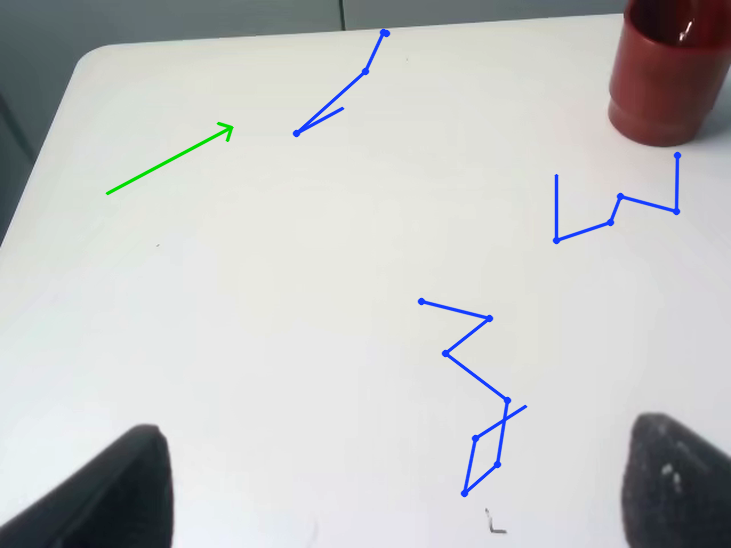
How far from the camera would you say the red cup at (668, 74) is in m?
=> Depth: 0.446 meters.
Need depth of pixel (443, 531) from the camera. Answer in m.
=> Close to 0.323 meters.
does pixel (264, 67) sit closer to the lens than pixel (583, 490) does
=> No
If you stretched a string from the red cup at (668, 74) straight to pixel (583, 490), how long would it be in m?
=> They're about 0.320 meters apart.
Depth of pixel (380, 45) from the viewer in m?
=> Depth: 0.632 meters.
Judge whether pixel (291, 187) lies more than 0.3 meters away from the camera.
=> Yes
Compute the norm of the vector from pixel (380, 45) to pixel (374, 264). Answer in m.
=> My estimate is 0.305 meters.
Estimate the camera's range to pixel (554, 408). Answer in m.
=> About 0.364 meters.
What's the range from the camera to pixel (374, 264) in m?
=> Maybe 0.444 meters.
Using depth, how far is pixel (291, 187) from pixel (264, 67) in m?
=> roughly 0.190 meters
